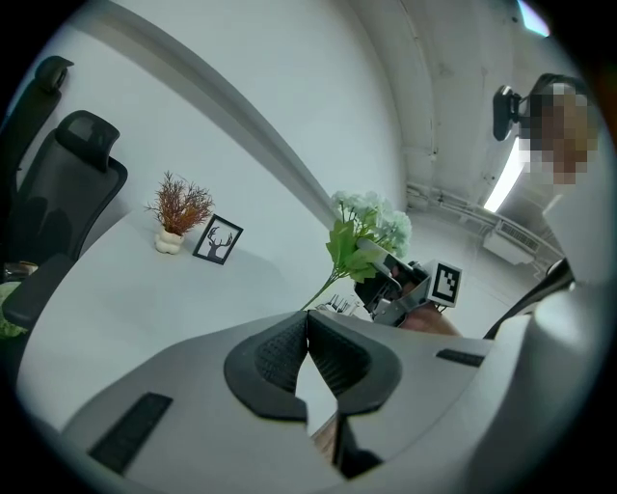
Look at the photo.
The estimated depth of the point at 346,287 from the camera is 102.1 in.
Of the point at 287,202 and the point at 314,211, the one nearer the lens is the point at 287,202.
From the viewpoint of this photo, the point at 324,313 is 3.9 in away.
The real-world distance between the point at 314,211 and the point at 324,313 is approximately 49.2 in.
Out of the point at 235,198 and the point at 262,311, closest to the camera is the point at 262,311.
The point at 295,343 appears at a camera distance of 3.4 in.
